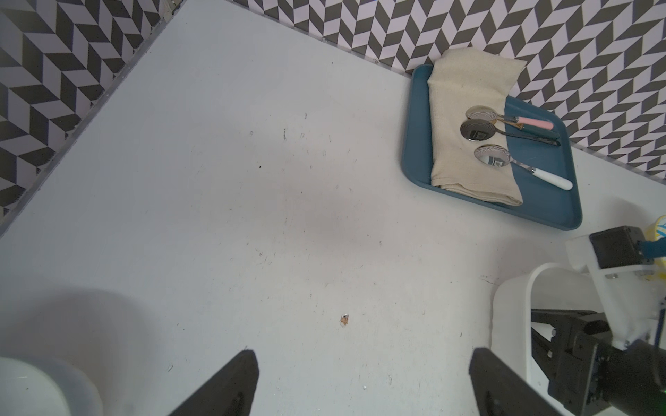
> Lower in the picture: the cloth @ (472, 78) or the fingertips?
the fingertips
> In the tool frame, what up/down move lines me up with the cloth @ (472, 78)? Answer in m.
up 0.103
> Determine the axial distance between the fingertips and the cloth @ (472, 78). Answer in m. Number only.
0.380
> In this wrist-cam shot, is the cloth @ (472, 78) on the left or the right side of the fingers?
right
